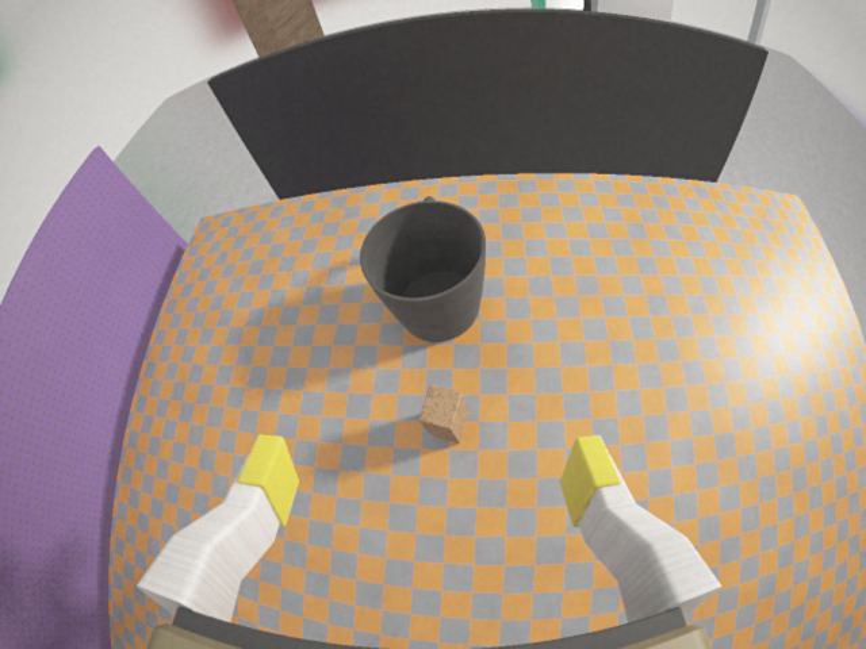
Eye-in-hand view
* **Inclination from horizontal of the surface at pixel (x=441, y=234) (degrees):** 84 deg
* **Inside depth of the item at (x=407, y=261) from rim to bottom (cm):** 9 cm
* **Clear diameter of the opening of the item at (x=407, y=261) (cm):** 9 cm
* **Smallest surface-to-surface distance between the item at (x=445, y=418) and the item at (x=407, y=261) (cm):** 5 cm
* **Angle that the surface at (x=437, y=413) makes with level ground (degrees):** 0 deg
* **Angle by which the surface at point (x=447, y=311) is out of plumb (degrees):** 5 deg
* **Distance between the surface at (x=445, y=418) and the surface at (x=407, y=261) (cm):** 16 cm
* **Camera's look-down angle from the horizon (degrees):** 61 deg
